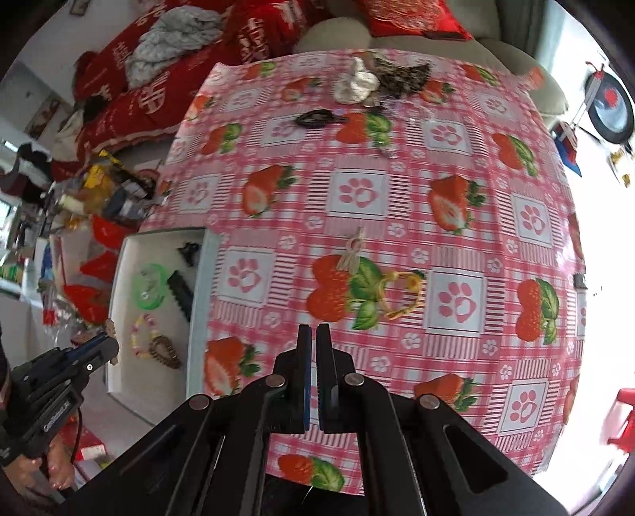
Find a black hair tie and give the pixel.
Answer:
(315, 118)

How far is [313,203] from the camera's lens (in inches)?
11.89

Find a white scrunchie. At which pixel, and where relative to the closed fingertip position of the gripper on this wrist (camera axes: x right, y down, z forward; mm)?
[355, 86], offset (70, -331, 174)

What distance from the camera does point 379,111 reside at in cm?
31.7

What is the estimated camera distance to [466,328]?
222 mm

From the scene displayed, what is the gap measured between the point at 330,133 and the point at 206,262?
258 mm

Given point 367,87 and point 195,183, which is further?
point 195,183

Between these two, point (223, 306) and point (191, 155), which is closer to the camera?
point (223, 306)

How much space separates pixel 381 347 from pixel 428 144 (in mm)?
280

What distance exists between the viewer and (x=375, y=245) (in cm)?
27.0

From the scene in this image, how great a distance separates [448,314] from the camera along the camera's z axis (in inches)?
9.10

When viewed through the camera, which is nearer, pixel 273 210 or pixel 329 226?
pixel 329 226

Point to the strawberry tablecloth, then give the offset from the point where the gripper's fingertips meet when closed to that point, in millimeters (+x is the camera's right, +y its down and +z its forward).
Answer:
(397,357), offset (90, 54, 107)

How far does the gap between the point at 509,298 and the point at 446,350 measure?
3.99 inches

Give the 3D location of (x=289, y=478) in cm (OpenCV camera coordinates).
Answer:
(-2.7, 25.8, 22.2)

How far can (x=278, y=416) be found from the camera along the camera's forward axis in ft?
0.232

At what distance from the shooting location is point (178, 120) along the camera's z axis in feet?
3.460

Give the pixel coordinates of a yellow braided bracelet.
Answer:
[405,293]

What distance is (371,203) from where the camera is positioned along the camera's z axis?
28.4 cm

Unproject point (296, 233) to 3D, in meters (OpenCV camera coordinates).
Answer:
(-0.018, -0.046, 0.297)

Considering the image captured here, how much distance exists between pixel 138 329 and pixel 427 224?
0.446 meters
